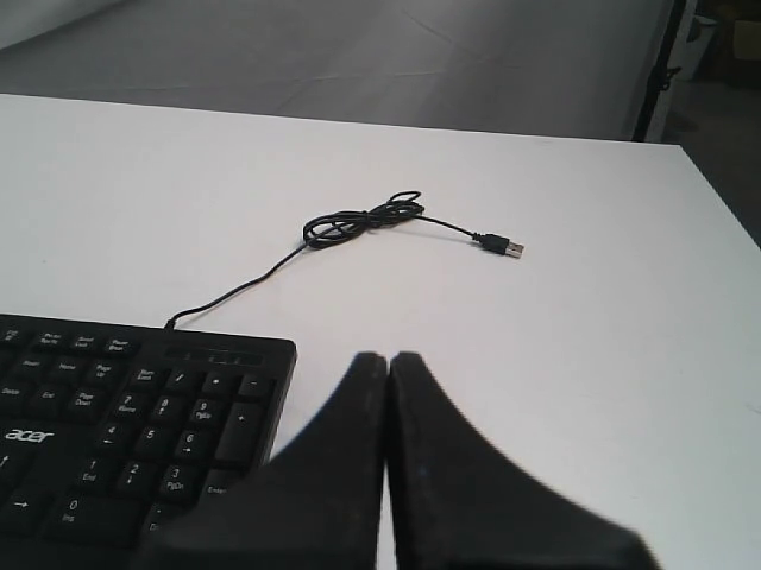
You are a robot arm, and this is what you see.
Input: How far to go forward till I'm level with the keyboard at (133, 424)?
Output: 14.2 cm
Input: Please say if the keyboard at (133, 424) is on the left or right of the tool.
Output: left
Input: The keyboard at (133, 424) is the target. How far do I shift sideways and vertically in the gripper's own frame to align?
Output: 11.9 cm left; 10.1 cm down
